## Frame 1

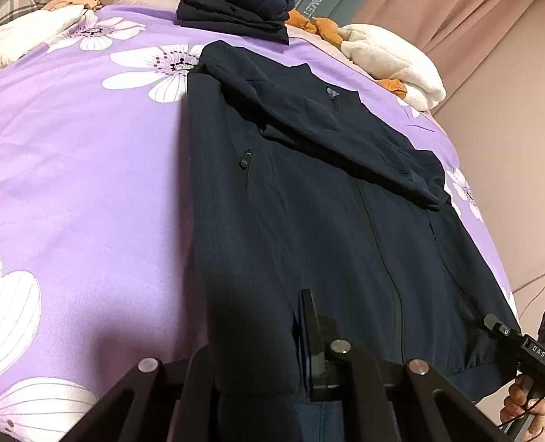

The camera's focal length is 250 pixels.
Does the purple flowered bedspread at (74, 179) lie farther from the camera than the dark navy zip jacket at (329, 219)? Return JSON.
{"value": false}
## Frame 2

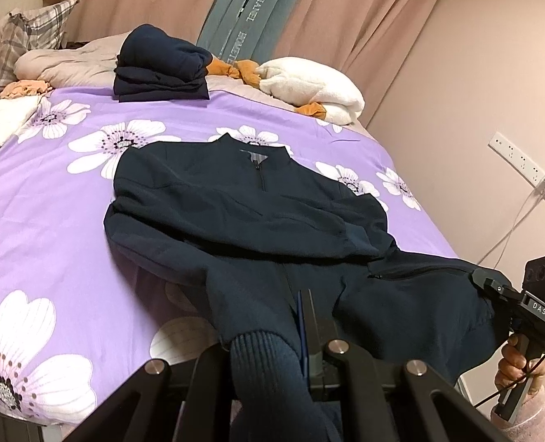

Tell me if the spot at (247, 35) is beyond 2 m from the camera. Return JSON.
{"value": false}
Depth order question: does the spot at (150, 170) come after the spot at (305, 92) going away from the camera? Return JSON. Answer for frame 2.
{"value": false}
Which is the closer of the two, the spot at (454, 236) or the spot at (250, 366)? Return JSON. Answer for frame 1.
{"value": "spot at (250, 366)"}
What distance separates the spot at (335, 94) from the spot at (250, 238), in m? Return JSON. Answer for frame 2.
{"value_m": 0.819}
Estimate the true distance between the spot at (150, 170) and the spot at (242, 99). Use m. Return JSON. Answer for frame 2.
{"value_m": 0.531}
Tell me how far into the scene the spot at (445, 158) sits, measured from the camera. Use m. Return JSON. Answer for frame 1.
{"value_m": 0.750}
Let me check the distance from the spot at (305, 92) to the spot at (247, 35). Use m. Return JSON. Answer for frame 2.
{"value_m": 0.697}
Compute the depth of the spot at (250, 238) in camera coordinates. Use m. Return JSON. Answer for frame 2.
{"value_m": 0.339}
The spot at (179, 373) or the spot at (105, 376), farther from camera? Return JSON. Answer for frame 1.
{"value": "spot at (105, 376)"}
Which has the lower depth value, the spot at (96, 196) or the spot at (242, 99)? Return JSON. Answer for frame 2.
{"value": "spot at (96, 196)"}
